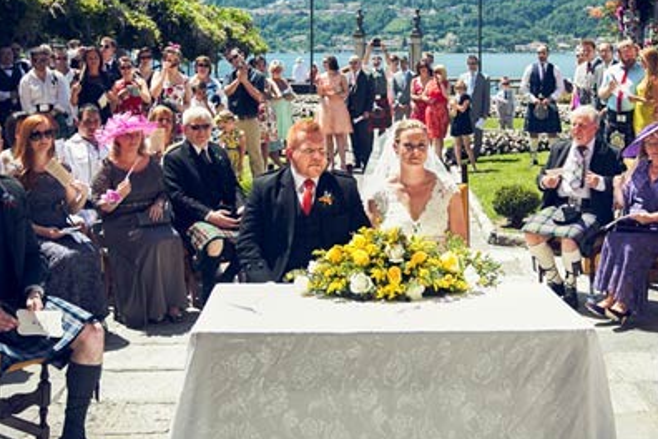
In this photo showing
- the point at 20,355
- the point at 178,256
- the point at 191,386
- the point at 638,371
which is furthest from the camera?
the point at 178,256

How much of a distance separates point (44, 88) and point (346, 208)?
28.4 feet

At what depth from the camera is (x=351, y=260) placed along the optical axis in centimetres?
530

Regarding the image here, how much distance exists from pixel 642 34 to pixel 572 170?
1331cm

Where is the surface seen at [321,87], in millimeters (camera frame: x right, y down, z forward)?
(-115, -2056, 17346)

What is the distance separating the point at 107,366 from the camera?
7534 mm

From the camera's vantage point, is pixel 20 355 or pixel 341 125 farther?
pixel 341 125

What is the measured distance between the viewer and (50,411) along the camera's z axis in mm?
6601

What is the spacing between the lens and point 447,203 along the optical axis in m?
7.23

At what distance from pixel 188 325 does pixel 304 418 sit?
4.23 m

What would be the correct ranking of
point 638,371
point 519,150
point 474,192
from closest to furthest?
point 638,371 < point 474,192 < point 519,150

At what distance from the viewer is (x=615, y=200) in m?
9.05

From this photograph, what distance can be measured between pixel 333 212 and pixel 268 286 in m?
1.46

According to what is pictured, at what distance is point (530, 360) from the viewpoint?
14.9ft

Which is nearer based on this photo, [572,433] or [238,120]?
[572,433]

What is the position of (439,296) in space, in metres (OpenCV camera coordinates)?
(0.52, 0.36, 5.19)

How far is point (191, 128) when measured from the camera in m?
9.10

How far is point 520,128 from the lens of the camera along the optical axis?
26.4 metres

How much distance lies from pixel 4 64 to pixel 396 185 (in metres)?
9.24

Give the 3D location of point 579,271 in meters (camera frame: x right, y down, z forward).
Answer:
(2.09, 0.44, 9.26)

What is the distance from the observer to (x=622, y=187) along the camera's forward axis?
8762 millimetres

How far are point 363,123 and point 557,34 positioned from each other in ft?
174

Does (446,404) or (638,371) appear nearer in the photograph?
(446,404)
